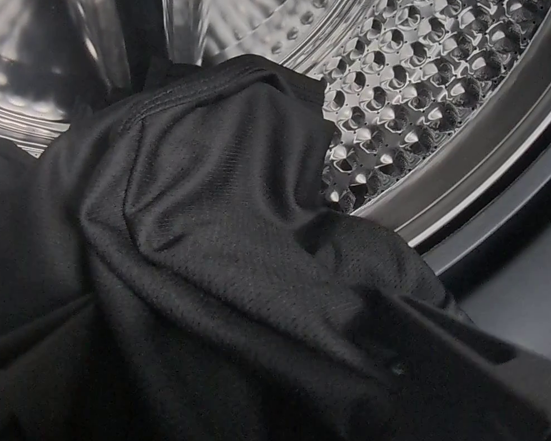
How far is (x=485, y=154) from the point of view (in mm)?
113

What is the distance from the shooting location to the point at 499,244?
103 millimetres

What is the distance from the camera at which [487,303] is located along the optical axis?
0.100 m

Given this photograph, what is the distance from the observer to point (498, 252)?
0.102 meters

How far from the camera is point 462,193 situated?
0.378 ft

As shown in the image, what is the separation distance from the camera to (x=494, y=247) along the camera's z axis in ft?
0.340

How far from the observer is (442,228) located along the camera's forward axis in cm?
11.5

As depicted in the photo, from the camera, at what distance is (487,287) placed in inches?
4.01
